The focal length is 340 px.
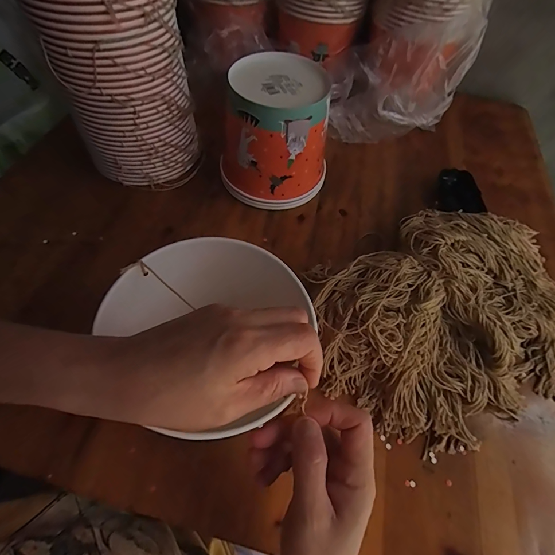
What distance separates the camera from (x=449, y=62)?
0.53 meters

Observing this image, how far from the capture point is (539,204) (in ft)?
1.73

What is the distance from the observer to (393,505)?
31.4 cm

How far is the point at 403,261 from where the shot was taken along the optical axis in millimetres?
377

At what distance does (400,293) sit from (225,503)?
0.868 ft

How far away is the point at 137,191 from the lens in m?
0.51

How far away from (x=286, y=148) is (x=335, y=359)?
263mm

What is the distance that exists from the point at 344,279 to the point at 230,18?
0.45 m

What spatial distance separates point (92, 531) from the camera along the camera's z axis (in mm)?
278

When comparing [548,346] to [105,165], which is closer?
[548,346]

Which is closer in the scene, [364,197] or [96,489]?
[96,489]

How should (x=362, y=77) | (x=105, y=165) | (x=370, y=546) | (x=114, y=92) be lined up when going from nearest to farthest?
(x=370, y=546), (x=114, y=92), (x=105, y=165), (x=362, y=77)

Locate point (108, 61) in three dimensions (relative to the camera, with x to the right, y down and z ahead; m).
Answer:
(-0.182, -0.233, 0.361)

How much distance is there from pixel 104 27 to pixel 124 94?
0.07 meters

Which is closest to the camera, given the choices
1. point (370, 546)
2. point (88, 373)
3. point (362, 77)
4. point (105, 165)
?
point (88, 373)

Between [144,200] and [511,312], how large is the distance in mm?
503

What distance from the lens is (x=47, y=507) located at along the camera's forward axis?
284 millimetres

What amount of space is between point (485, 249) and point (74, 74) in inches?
20.33

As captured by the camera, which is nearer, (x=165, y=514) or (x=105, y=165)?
(x=165, y=514)

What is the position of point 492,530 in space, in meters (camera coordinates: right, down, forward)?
(0.199, 0.234, 0.310)

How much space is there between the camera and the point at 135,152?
0.46m

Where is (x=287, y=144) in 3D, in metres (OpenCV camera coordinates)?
(0.013, -0.165, 0.418)

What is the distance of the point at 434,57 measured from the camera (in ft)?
1.64
